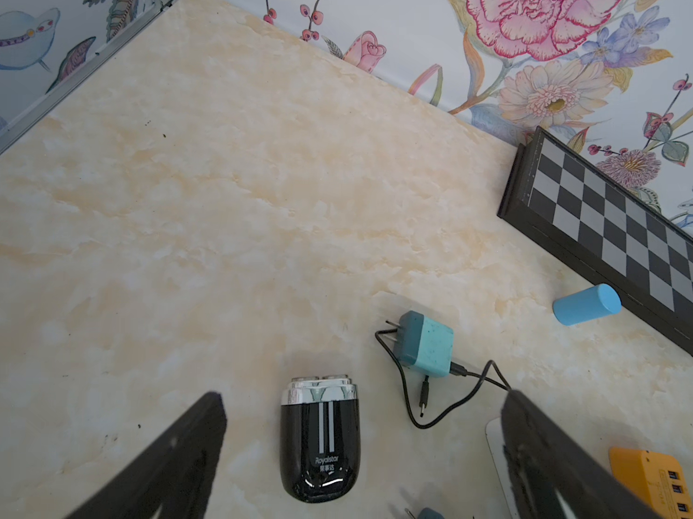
If I drag the black shaver straight away from the orange power strip, which way does it move in the image, left or right? left
If tape were laid horizontally from the left edge of the picture, which would it reach using less tape, the black shaver or the orange power strip? the black shaver
Cropping slivers off the image's upper edge, which object is lost sooner, the orange power strip or the teal charger? the teal charger
Suppose the picture is drawn on a screen starting at its bottom row. Which shows up first, the teal charger or the orange power strip? the orange power strip
